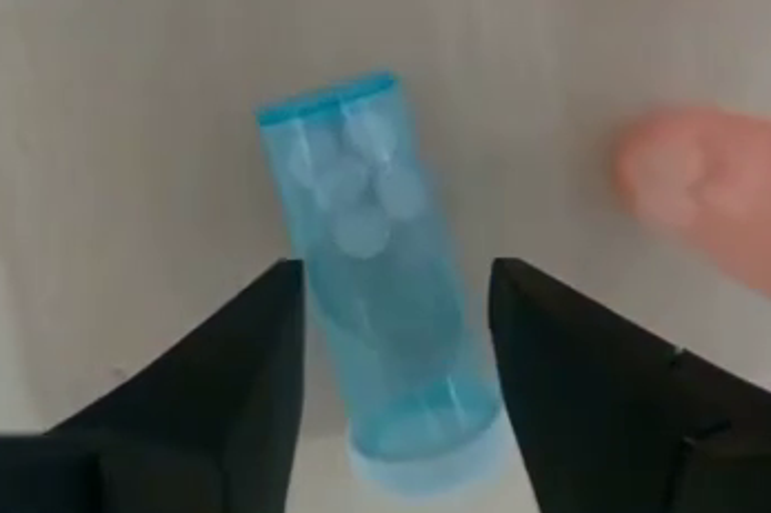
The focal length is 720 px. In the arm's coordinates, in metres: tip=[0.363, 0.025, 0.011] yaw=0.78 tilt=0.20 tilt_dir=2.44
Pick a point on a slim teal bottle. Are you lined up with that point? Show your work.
Slim teal bottle: pixel (367, 272)
Going straight down, the gripper lands at: (391, 268)
Gap right in the picture ≈ -0.004 m
Gap up in the picture ≈ 0.000 m
Picture right, in the arm's axes = (cos(yaw), sin(yaw)) = (cos(0.78), sin(0.78)) = (0.711, 0.703)
Picture up, in the arm's axes = (-sin(yaw), cos(yaw)) = (-0.703, 0.711)
Move = gap right * picture right + gap up * picture up = -0.004 * (0.711, 0.703) + 0.000 * (-0.703, 0.711) = (-0.003, -0.003) m
New position = tip + move = (0.363, 0.025) + (-0.003, -0.003) = (0.360, 0.022) m
Distance to move = sqrt((-0.003)^2 + (-0.003)^2) = 0.004 m
Lined up (within 0.02 m)? 0.004 < 0.02, so yes
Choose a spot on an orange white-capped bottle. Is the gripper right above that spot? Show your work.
Orange white-capped bottle: pixel (767, 214)
Going straight down, the gripper lands at: (391, 268)
Gap right in the picture ≈ 0.041 m
Gap up in the picture ≈ 0.017 m
Picture right, in the arm's axes = (cos(yaw), sin(yaw)) = (cos(0.78), sin(0.78)) = (0.711, 0.703)
Picture up, in the arm's axes = (-sin(yaw), cos(yaw)) = (-0.703, 0.711)
Move = gap right * picture right + gap up * picture up = 0.041 * (0.711, 0.703) + 0.017 * (-0.703, 0.711) = (0.017, 0.041) m
New position = tip + move = (0.363, 0.025) + (0.017, 0.041) = (0.380, 0.066) m
Distance to move = sqrt(0.017^2 + 0.041^2) = 0.044 m
Lined up (within 0.02 m)? 0.044 >= 0.02, so no
